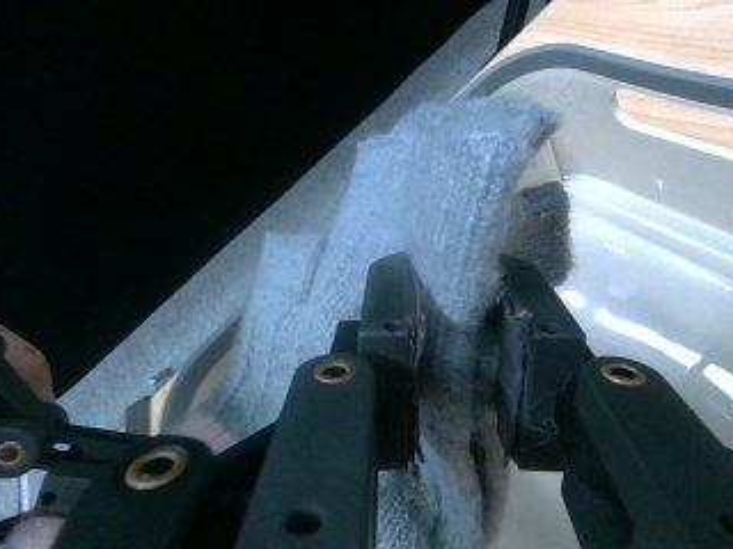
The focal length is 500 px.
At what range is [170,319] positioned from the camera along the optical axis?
136.5 cm

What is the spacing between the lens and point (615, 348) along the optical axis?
22.9 centimetres

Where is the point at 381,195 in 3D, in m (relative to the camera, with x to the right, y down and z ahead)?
(0.004, -0.020, 0.126)

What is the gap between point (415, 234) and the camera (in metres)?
0.105

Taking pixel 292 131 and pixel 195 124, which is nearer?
pixel 195 124

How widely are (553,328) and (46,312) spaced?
130.4cm

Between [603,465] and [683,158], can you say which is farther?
[683,158]

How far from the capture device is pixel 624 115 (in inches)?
9.06

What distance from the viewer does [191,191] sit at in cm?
115.4

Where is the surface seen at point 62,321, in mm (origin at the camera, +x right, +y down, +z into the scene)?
(-691, 108, 1178)

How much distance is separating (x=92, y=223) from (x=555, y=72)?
1071 mm

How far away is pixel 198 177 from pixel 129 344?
545mm

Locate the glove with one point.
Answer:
[443,181]

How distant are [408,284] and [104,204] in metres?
1.137

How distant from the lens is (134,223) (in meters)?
1.126

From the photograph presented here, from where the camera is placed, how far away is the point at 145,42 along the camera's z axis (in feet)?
3.096

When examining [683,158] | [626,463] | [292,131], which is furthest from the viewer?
[292,131]

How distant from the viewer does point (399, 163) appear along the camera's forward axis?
0.415 ft
